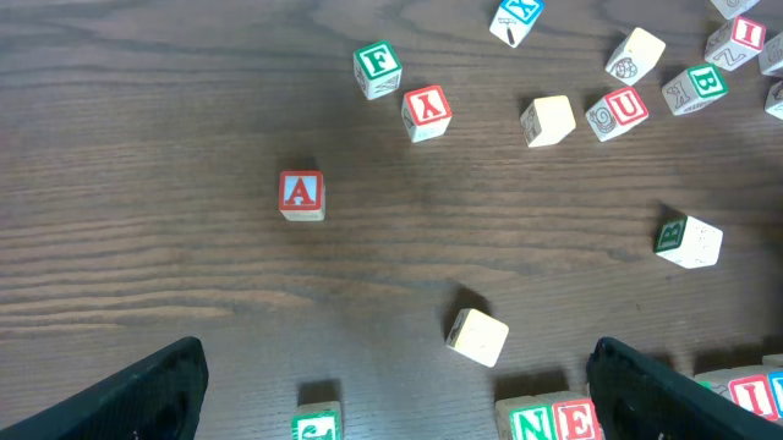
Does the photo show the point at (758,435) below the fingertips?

Yes

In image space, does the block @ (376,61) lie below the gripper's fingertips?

No

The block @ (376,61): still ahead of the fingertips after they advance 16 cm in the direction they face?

Yes

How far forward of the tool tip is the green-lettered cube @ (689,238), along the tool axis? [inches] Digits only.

7.7

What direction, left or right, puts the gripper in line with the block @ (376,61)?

left

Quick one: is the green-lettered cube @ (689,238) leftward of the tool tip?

No

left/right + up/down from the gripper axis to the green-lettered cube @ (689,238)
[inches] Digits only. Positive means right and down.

9.0, 2.9

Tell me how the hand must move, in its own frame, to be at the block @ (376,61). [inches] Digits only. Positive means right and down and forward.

-0.6, -1.8, 10.6

